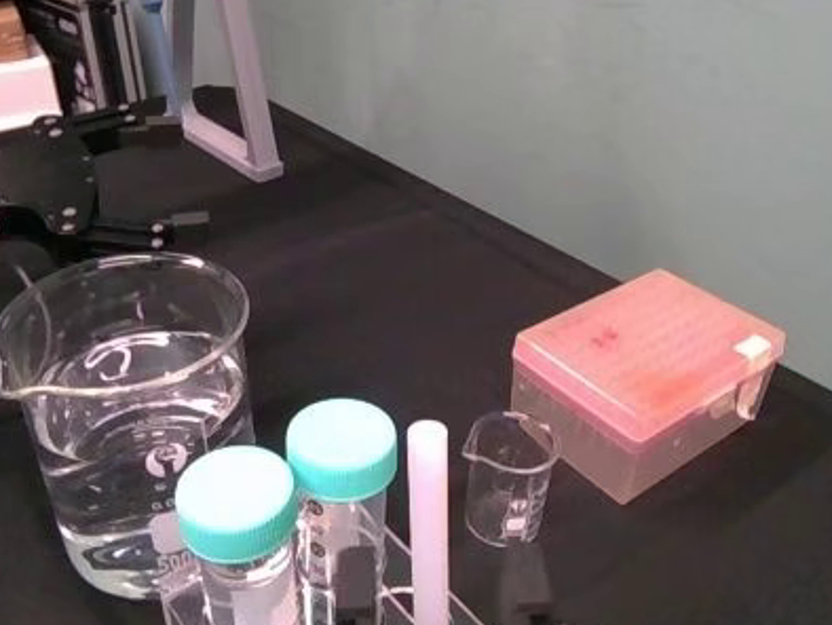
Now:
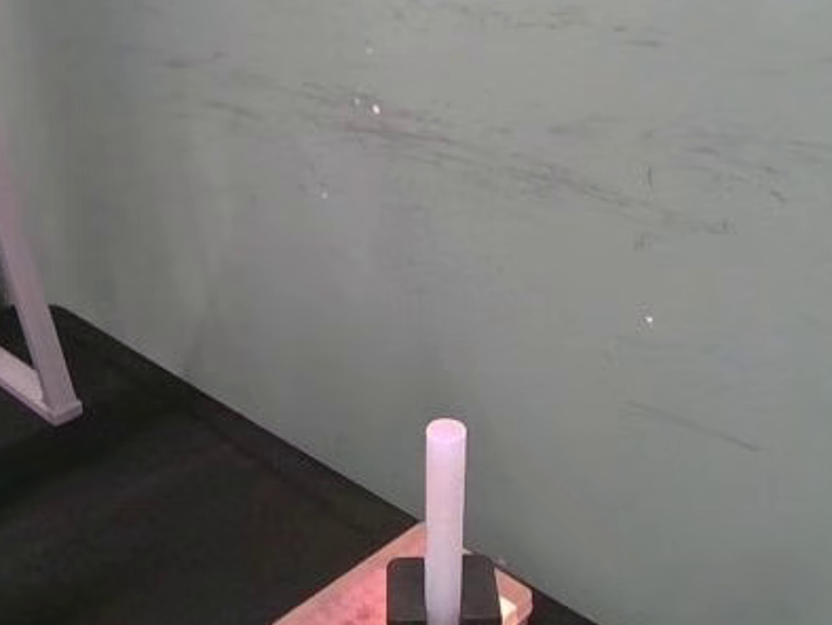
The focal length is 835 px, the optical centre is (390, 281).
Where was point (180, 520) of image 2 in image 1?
[391, 267]
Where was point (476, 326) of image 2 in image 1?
[675, 135]
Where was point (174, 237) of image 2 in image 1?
[346, 49]
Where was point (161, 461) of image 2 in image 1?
[366, 219]
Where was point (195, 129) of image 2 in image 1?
out of view
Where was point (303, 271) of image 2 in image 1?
[484, 80]
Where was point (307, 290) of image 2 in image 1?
[486, 100]
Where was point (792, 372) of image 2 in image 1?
out of view
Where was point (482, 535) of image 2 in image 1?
hidden
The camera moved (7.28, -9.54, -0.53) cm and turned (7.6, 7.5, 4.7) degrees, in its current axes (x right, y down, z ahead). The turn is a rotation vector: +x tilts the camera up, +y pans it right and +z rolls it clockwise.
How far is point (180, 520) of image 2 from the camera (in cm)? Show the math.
In image 1: (391, 267)
Lens distortion: small
With the camera's turn undone = (391, 267) rotated by (-7.6, -7.5, -4.7) degrees = (284, 383)
Shift in y = 383 - 520 = -137 px
Pixels from centre = 383 - 281 = 102 px
Depth = (focal length * move down - pixels from centre * move ahead) / shift = (835 * (-9.54) - 102 * (-0.53)) / (-137) = (-7965.9 - (-54.06)) / (-137) = -7911.84 / (-137) = 57.8 cm
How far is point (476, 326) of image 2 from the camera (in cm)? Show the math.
In image 1: (675, 135)
Lens distortion: small
With the camera's turn undone = (675, 135) rotated by (-7.6, -7.5, -4.7) degrees = (546, 233)
Shift in y = 233 - 326 = -93 px
Pixels from centre = 233 - 281 = -48 px
Depth = (focal length * move down - pixels from centre * move ahead) / shift = (835 * (-9.54) - (-48) * (-0.53)) / (-93) = (-7965.9 - 25.44) / (-93) = -7991.34 / (-93) = 85.9 cm
